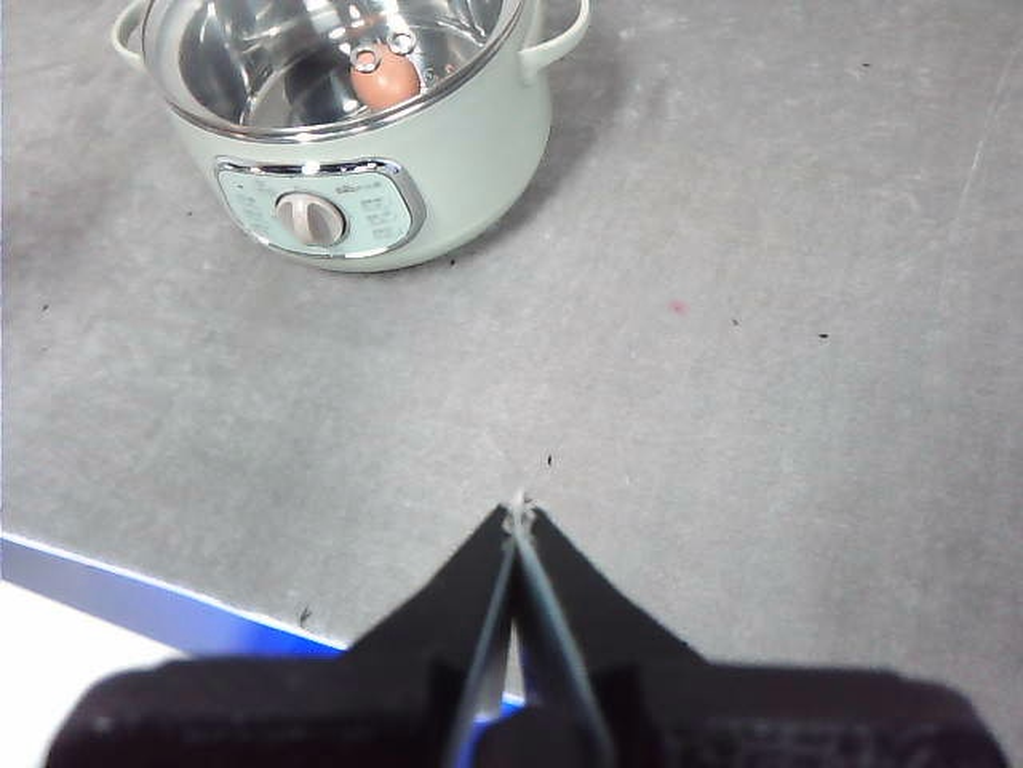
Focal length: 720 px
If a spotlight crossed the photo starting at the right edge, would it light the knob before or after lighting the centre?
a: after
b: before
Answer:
a
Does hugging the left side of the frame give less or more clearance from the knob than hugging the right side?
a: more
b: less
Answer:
b
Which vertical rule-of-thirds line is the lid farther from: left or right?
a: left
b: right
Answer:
b
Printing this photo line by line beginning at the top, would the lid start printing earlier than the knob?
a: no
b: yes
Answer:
b
